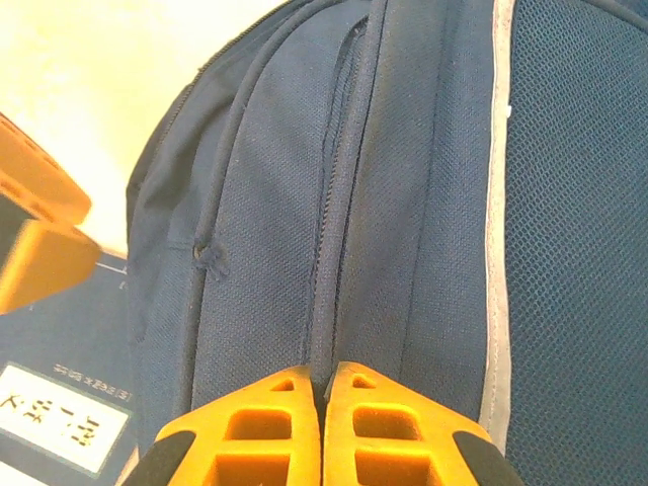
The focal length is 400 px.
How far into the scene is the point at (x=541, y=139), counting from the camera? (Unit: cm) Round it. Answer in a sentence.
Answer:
The range from the camera to the point at (x=541, y=139) is 13 cm.
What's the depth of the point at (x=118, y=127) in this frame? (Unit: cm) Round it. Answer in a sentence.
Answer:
The point at (x=118, y=127) appears at a camera distance of 33 cm.
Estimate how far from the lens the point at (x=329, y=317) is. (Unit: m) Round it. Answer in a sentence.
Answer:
From where the picture was taken, the point at (x=329, y=317) is about 0.09 m away.
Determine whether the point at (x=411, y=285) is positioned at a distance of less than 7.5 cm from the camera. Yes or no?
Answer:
No.
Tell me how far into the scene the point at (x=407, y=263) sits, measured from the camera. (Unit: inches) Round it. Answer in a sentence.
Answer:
Relative to the camera, the point at (x=407, y=263) sits at a depth of 5 in.
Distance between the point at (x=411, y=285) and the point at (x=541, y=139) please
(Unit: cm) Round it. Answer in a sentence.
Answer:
As the crow flies, the point at (x=411, y=285) to the point at (x=541, y=139) is 6 cm.
